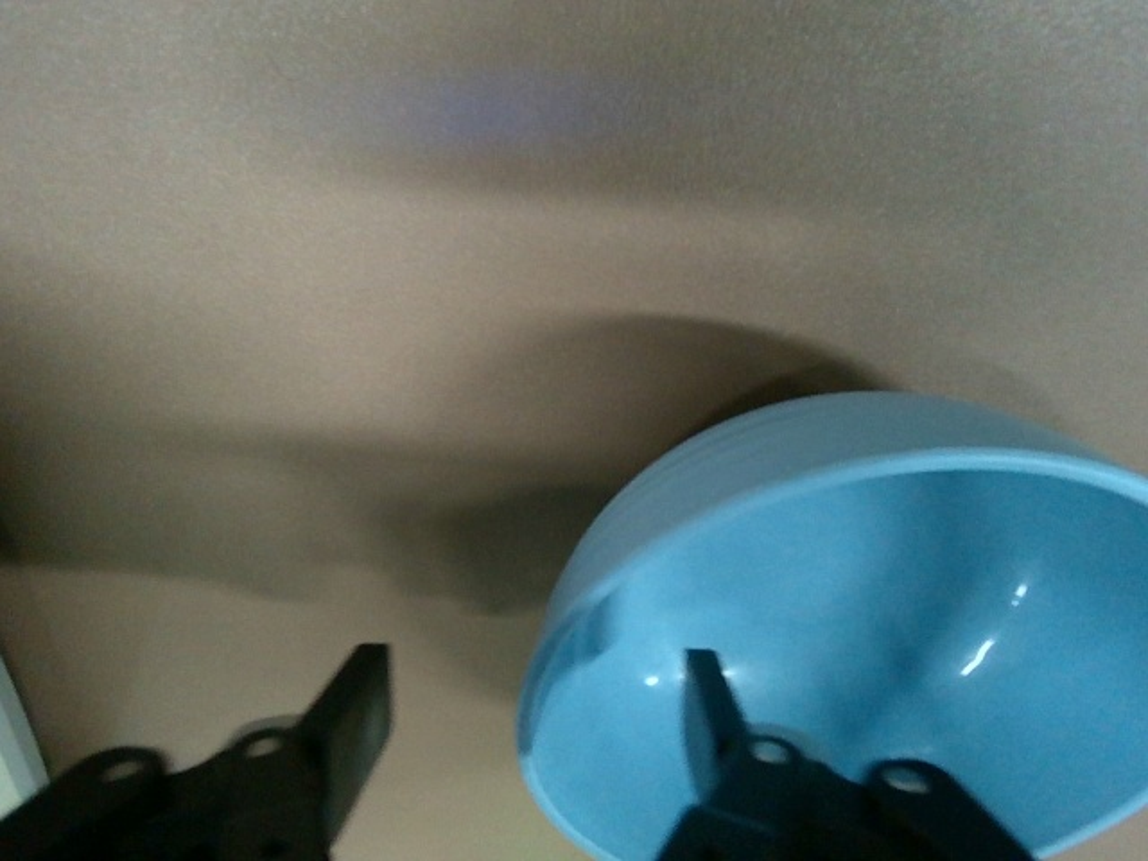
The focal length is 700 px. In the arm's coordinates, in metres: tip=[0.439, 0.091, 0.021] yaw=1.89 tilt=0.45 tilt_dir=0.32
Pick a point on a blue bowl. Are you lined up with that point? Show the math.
Blue bowl: pixel (895, 594)
Going straight down, the gripper lands at: (536, 701)
Gap right in the picture ≈ 0.093 m
Gap up in the picture ≈ 0.009 m
Picture right, in the arm's axes = (cos(yaw), sin(yaw)) = (cos(1.89), sin(1.89)) = (-0.314, 0.949)
Picture up, in the arm's axes = (-sin(yaw), cos(yaw)) = (-0.949, -0.314)
Move = gap right * picture right + gap up * picture up = 0.093 * (-0.314, 0.949) + 0.009 * (-0.949, -0.314) = (-0.038, 0.085) m
New position = tip + move = (0.439, 0.091) + (-0.038, 0.085) = (0.401, 0.176) m
Length of the move = sqrt((-0.038)^2 + 0.085^2) = 0.093 m
Lined up (within 0.02 m)? 0.093 >= 0.02, so no
